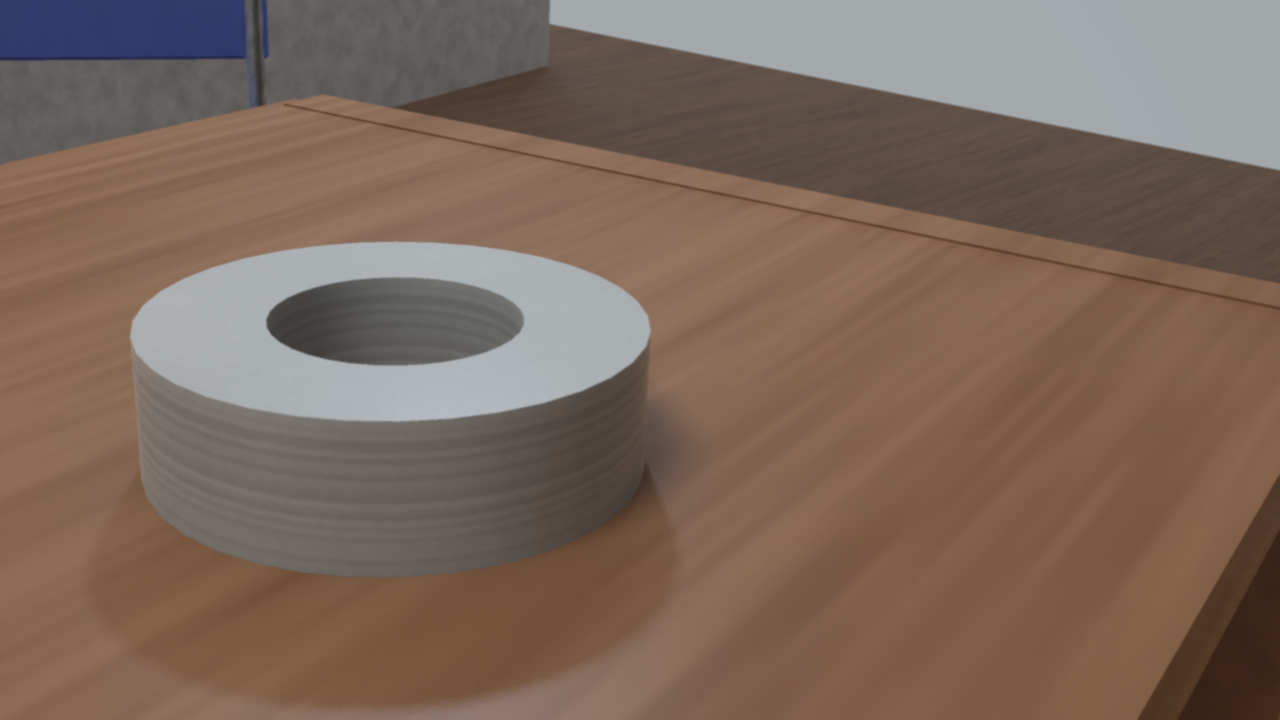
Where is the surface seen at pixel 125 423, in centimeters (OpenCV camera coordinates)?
(-6.9, 0.8, 21.0)

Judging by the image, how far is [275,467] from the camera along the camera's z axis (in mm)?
171

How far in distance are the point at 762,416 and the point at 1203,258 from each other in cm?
365.7

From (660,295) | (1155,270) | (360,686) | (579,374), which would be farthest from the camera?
(1155,270)

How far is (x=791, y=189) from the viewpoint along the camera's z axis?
0.33 m

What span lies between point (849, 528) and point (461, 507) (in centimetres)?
4.9

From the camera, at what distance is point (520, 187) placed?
12.89 inches

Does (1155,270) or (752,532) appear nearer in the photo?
(752,532)

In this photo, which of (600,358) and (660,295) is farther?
(660,295)

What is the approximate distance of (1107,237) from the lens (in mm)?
3761

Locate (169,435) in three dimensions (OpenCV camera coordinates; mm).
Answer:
(-54, 9, 179)

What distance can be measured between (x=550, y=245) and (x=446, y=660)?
141 mm

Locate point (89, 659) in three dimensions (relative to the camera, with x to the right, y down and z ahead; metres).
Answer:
(-0.055, 0.030, 0.157)

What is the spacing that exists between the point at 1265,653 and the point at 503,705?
19.5cm

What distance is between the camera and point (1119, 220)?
3.90 m

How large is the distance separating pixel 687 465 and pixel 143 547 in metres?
0.07

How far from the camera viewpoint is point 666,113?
4798 millimetres

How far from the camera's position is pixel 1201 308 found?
0.899 ft

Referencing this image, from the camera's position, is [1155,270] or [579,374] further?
[1155,270]

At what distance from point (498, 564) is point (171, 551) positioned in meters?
0.04

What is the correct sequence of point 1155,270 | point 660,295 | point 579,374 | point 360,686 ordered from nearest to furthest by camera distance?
point 360,686
point 579,374
point 660,295
point 1155,270

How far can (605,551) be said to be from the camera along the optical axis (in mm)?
183

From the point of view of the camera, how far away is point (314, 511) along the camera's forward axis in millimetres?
172
